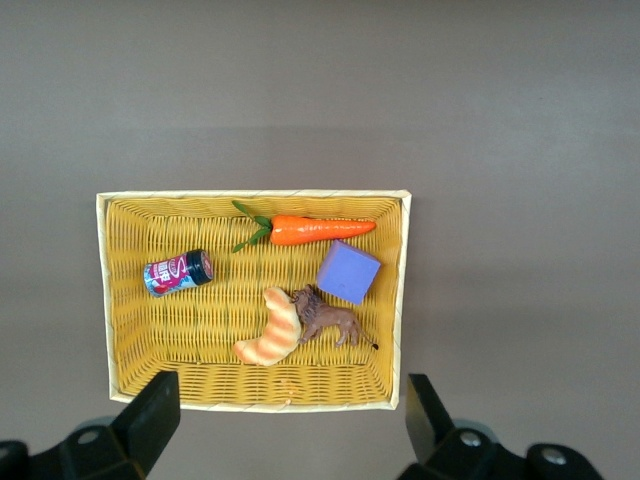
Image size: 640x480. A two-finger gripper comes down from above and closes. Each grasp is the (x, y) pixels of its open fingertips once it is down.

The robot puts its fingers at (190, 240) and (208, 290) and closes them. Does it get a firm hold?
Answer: Yes

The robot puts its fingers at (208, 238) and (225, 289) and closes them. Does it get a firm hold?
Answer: No

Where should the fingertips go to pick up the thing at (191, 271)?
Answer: [[173, 248], [190, 293]]

